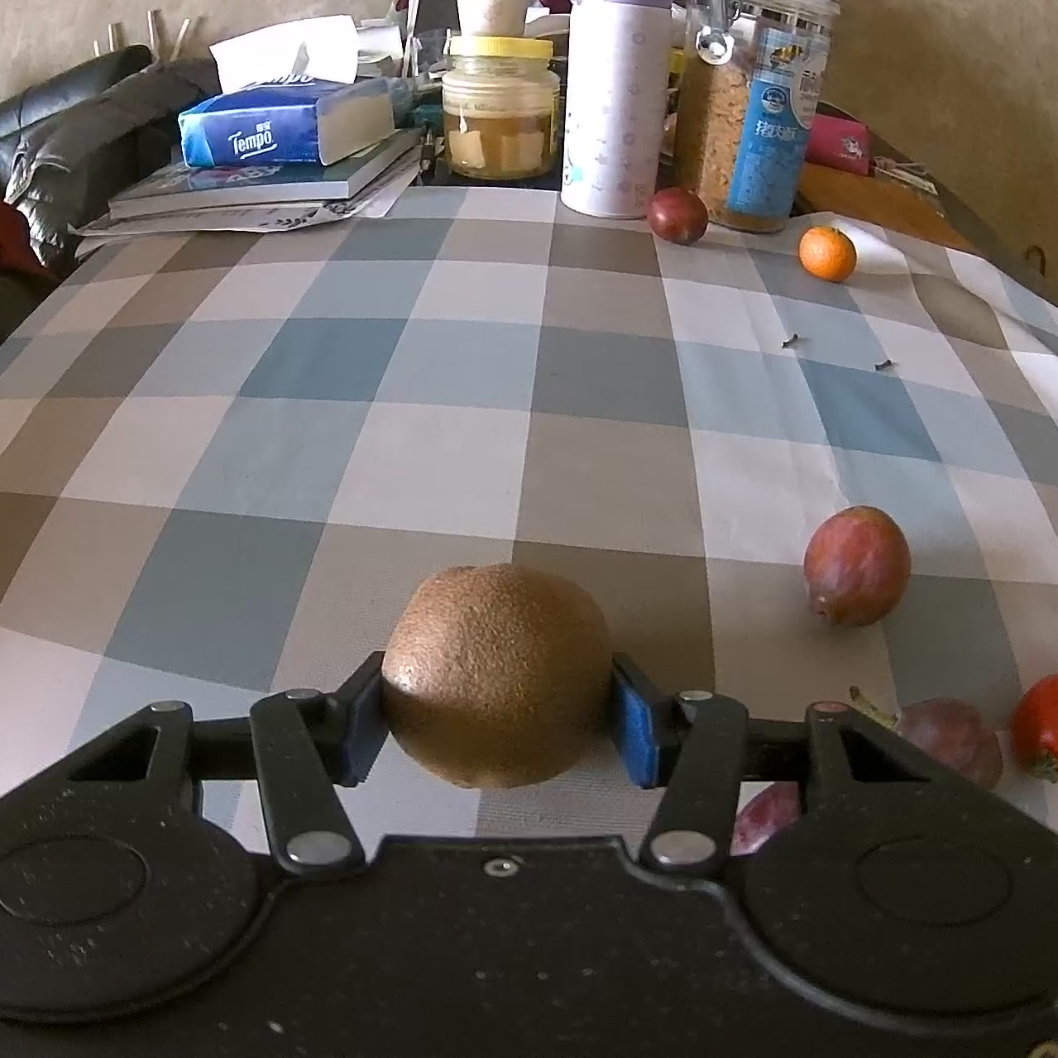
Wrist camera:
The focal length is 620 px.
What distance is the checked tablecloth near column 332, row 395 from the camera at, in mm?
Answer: 248 millimetres from the camera.
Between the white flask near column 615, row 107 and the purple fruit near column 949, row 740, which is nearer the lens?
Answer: The purple fruit, I think.
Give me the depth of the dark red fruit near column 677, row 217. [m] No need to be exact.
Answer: Its depth is about 0.33 metres.
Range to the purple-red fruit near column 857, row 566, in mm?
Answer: I'd say 161 millimetres.
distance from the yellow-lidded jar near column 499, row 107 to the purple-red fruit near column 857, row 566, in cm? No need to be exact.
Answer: Approximately 38 centimetres.
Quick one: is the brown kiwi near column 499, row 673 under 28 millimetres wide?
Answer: no
